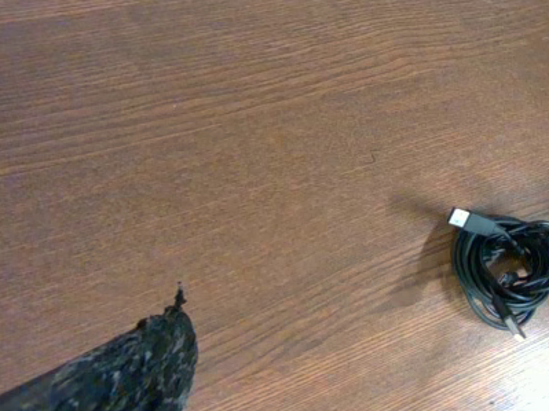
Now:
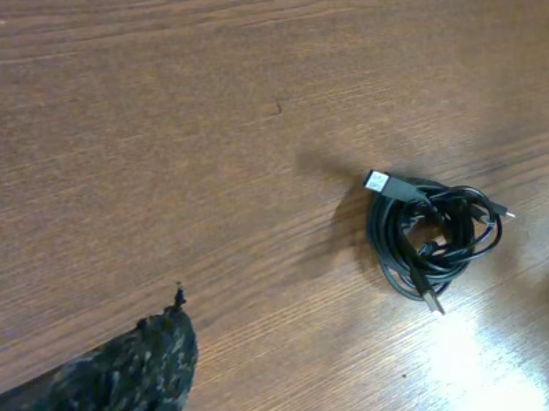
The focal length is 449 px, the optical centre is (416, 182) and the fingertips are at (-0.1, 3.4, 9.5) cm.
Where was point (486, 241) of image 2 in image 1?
out of view
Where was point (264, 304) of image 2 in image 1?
[364, 328]
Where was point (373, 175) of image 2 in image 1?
[455, 212]
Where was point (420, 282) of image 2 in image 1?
[503, 310]
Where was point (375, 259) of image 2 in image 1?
[461, 289]
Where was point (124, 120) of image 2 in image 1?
[253, 173]
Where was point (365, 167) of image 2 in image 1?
[448, 206]
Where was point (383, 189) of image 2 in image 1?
[464, 224]
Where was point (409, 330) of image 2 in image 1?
[495, 359]
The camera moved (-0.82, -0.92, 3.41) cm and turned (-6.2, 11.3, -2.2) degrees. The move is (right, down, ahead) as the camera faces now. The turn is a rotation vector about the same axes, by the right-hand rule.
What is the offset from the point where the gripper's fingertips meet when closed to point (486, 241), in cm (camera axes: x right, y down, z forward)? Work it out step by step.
In image 1: out of view, so can't triangulate
Depth ≈ 35.5 cm
Right of the camera = (x - centre x) * depth / focal length = (486 - 416) * 35.5 / 449 = 5.5 cm
Down from the camera = (y - centre y) * depth / focal length = (241 - 182) * 35.5 / 449 = 4.7 cm
From the fingertips = (right, down, depth) - fingertips = (5.5, 4.7, 35.5) - (-0.1, 3.4, 9.5) = (5.6, 1.3, 26.0) cm
If I closed now, would that point be between the fingertips? no
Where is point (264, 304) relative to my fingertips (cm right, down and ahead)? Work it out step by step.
In image 1: (364, 328)
Lens distortion: small
Without the rotation = (364, 328) rotated by (6.2, -11.3, 2.2) degrees = (269, 277)
Disparity in y = 277 - 304 = -27 px
Pixels from centre = 277 - 182 = 95 px
Depth = (focal length * move down - pixels from centre * move ahead) / disparity = (449 * (-0.92) - 95 * 3.41) / (-27) = (-413.08 - 323.95) / (-27) = -737.03 / (-27) = 27.3 cm
Right of the camera = (x - centre x) * depth / focal length = (264 - 416) * 27.3 / 449 = -9.2 cm
Down from the camera = (y - centre y) * depth / focal length = (304 - 182) * 27.3 / 449 = 7.4 cm
From the fingertips = (right, down, depth) - fingertips = (-9.2, 7.4, 27.3) - (-0.1, 3.4, 9.5) = (-9.1, 4.0, 17.8) cm
If I closed now, would that point be between the fingertips? no
